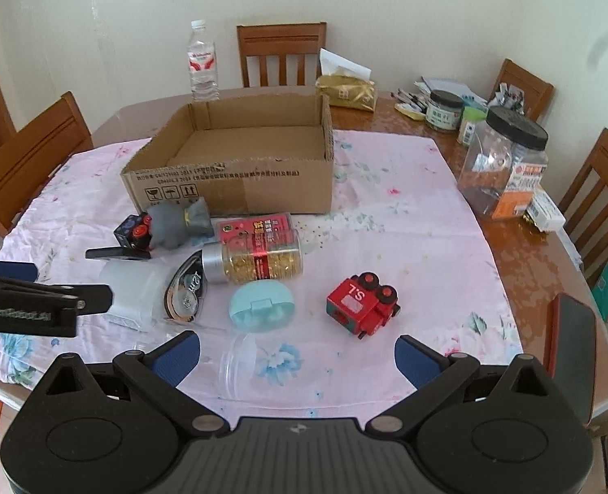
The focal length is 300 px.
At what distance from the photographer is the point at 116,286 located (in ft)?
0.795

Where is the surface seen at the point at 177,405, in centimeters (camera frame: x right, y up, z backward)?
(-2.9, -3.6, -5.8)

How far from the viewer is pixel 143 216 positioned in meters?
0.334

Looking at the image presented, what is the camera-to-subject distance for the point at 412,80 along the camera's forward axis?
1263 millimetres

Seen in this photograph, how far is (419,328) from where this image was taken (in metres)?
0.260

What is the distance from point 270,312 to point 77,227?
1.085 ft

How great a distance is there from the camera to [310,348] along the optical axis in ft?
0.817

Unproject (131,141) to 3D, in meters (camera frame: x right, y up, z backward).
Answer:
(-0.353, 0.224, -0.526)

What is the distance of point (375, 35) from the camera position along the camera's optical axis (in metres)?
1.114

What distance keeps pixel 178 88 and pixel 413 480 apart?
5.336 feet

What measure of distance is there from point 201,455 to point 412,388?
0.732ft

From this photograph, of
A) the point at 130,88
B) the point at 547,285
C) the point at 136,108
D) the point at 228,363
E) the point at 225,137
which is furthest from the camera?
the point at 130,88

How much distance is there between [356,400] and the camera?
0.216 meters

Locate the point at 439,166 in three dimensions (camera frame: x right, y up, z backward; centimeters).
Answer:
(22.2, 13.5, -45.4)

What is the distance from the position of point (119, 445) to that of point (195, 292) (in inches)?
9.69

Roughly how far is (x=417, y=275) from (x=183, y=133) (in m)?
0.432

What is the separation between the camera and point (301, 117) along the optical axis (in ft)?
1.655

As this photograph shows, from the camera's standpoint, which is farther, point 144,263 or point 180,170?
point 180,170

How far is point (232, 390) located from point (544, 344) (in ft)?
1.054

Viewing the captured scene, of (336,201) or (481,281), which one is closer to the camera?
(481,281)

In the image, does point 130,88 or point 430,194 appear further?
point 130,88

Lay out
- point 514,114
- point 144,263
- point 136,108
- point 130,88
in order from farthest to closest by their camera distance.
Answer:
point 130,88
point 136,108
point 514,114
point 144,263

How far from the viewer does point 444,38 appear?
1.078m
